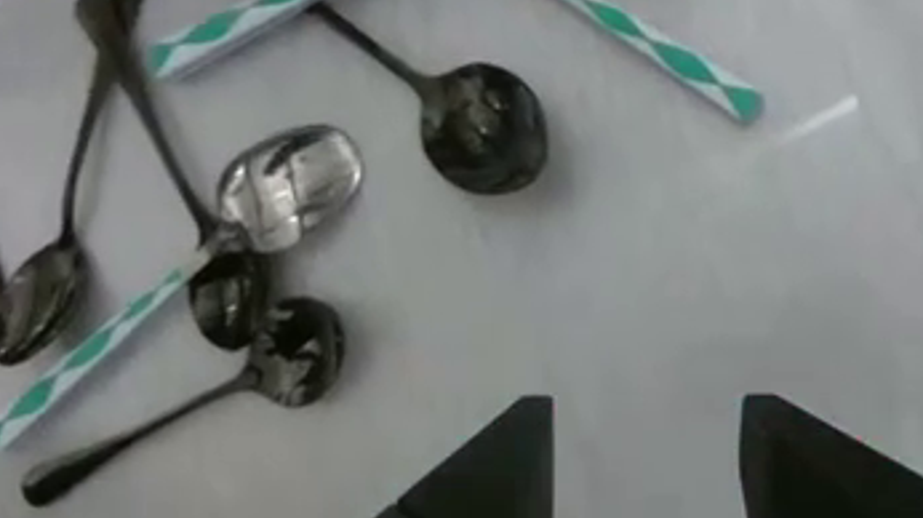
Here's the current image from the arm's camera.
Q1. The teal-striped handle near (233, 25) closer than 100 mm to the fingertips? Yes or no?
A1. no

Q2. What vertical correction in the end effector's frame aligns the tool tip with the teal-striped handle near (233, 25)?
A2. up 31 mm

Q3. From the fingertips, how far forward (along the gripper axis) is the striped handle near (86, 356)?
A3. approx. 219 mm

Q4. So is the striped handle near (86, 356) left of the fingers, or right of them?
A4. left

